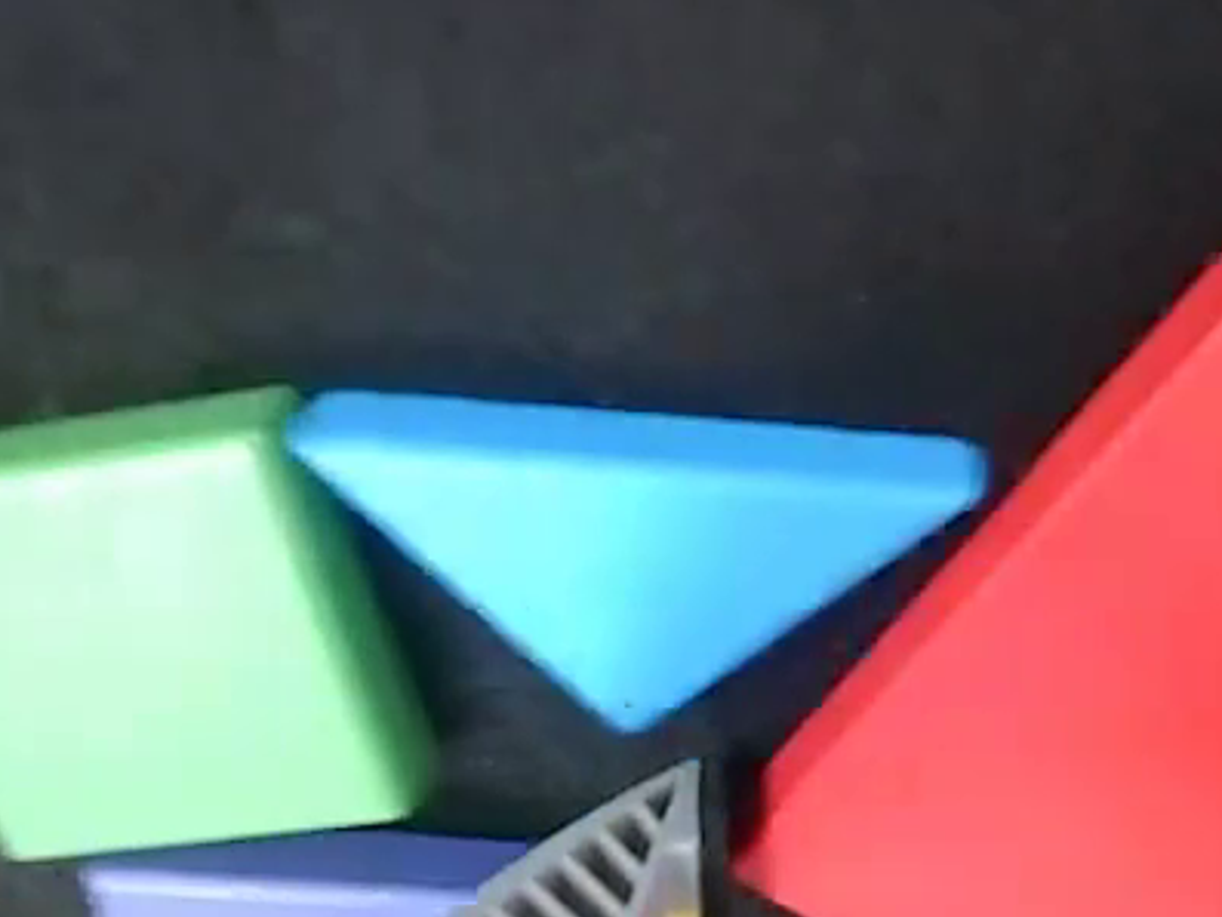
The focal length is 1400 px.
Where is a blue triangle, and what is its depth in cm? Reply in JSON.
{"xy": [638, 533], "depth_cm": 10.9}
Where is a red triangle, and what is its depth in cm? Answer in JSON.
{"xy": [1131, 703], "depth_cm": 11.7}
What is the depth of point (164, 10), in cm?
9.6
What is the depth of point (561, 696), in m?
0.13
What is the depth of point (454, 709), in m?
0.13
